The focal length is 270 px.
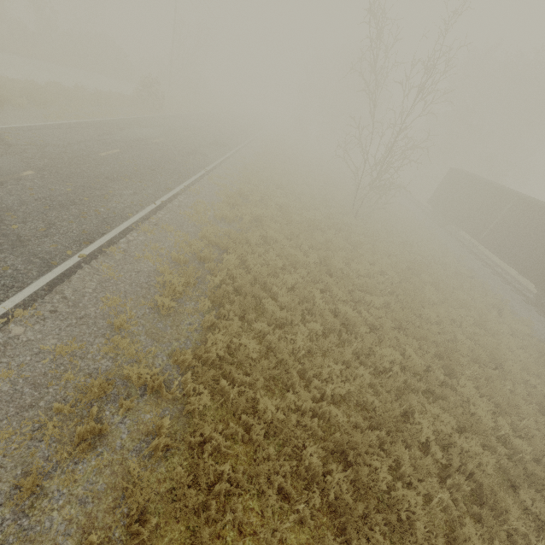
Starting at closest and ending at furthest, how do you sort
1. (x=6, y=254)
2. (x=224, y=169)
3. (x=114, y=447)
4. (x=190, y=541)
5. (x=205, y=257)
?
(x=190, y=541), (x=114, y=447), (x=6, y=254), (x=205, y=257), (x=224, y=169)

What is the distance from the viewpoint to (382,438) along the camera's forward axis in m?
5.93

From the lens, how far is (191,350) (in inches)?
241

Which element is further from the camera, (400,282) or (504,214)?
(504,214)

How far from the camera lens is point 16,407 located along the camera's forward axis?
416 cm

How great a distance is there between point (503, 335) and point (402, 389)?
811cm

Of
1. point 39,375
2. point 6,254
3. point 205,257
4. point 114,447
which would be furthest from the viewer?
point 205,257

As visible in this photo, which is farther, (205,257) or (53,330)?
(205,257)

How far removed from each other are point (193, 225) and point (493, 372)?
11.9m

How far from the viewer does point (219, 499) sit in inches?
168

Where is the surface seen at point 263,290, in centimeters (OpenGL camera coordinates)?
(-30, -61, -911)

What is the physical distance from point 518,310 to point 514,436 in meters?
10.3

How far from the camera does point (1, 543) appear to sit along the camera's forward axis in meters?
3.13

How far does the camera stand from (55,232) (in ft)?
23.7

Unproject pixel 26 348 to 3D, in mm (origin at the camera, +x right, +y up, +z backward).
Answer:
(-4390, -1366, -4887)

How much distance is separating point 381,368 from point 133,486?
20.6 feet

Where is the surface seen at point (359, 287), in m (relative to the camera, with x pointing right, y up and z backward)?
(3.52, -0.60, -11.09)

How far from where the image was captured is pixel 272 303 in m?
8.20

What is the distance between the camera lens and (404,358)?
8657mm

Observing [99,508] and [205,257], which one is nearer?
[99,508]
